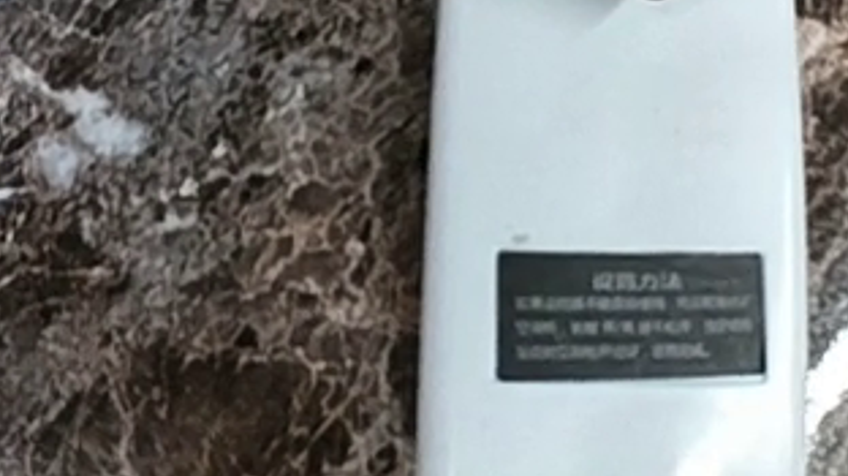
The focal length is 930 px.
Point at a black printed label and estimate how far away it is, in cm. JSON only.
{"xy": [583, 316], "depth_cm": 11.8}
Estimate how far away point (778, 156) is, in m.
0.127
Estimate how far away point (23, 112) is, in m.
0.135
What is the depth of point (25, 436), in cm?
11.9
